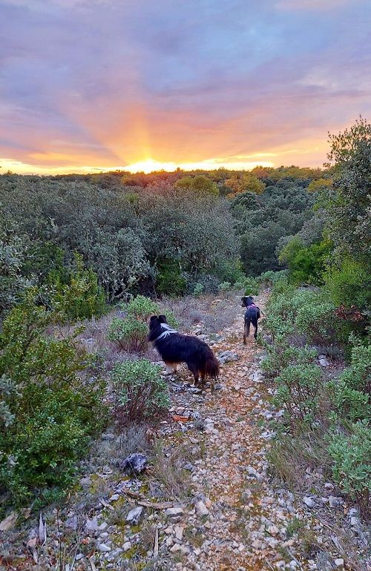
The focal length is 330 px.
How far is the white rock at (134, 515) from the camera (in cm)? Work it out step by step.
Endpoints: (127, 515), (142, 515)
Real span ≈ 12.6 cm
Apparent span = 142 − 127 = 15 px
Depth = focal length × real span ÷ apparent span = 330 × 12.6 ÷ 15 = 277.2 cm
